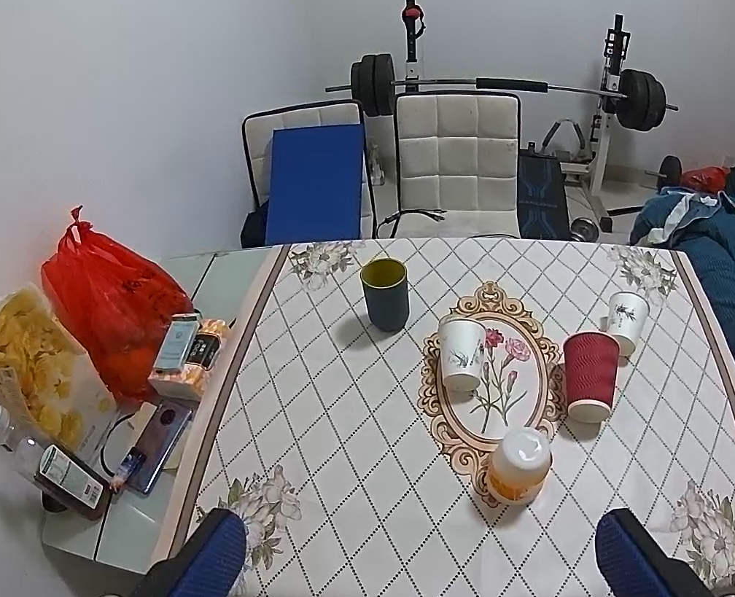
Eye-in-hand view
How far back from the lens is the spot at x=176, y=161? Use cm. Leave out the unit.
106.6

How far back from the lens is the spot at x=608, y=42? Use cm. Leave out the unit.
171.2

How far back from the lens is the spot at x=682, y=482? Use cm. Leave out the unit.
46.6

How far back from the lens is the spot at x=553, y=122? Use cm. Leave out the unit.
226.4

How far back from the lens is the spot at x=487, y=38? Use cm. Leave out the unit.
201.3

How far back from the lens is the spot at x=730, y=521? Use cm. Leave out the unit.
40.4

